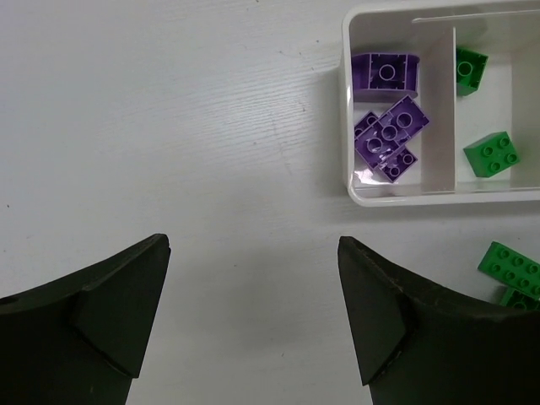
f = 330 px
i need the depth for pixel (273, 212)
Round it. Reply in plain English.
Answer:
Maybe 33 cm.
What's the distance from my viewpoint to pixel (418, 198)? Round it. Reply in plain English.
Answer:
24 cm.
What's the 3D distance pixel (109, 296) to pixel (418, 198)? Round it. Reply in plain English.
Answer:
Roughly 21 cm.
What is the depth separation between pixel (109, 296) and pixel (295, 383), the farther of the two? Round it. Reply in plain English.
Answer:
Roughly 25 cm.
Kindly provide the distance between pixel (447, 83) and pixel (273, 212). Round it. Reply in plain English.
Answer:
Somewhere around 19 cm.
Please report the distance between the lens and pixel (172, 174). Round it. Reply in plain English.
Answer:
Around 33 cm.
